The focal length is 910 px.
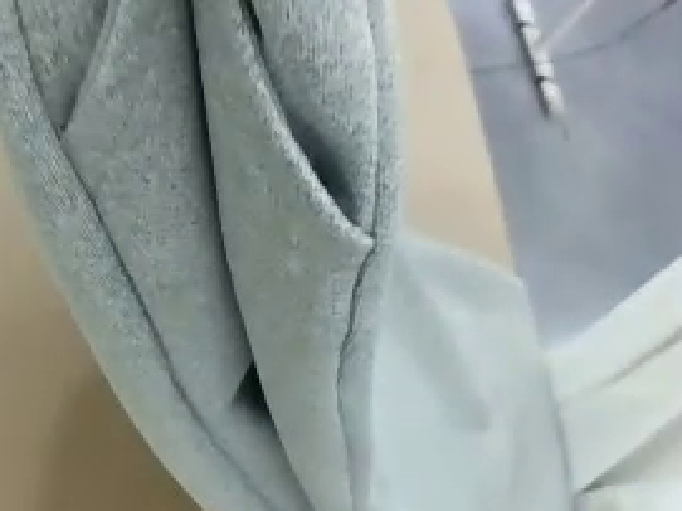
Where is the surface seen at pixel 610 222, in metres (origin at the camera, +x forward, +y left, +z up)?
(2.296, -0.696, 0.097)

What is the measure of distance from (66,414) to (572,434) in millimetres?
335

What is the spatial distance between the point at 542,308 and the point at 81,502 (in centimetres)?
166.9

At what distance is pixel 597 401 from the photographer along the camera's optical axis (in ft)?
1.916

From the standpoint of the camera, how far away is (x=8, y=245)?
49.1 cm

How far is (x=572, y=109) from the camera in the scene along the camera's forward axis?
8.208 feet

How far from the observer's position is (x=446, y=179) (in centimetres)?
69.7

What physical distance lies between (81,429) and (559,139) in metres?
2.101

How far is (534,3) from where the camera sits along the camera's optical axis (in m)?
2.744

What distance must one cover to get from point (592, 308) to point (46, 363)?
5.850 ft

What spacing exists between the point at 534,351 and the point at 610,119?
2.091 metres

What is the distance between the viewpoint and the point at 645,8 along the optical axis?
3.156 metres

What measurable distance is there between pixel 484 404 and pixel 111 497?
260 millimetres

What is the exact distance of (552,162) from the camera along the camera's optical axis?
2.314 meters

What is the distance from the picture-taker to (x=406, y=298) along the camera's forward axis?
1.937 feet

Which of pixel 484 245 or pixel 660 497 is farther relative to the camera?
pixel 484 245

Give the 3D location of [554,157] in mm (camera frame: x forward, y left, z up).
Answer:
(2329, -557, 262)

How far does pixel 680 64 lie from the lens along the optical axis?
3043 mm

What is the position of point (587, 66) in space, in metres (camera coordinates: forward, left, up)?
(2.688, -0.755, 0.585)
